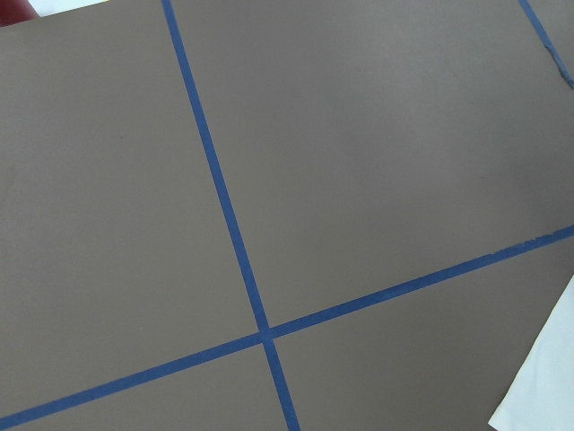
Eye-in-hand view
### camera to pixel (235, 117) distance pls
44.0cm

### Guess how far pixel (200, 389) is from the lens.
37.2cm

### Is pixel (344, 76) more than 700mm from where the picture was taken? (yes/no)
no

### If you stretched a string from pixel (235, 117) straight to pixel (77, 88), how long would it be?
17.1cm

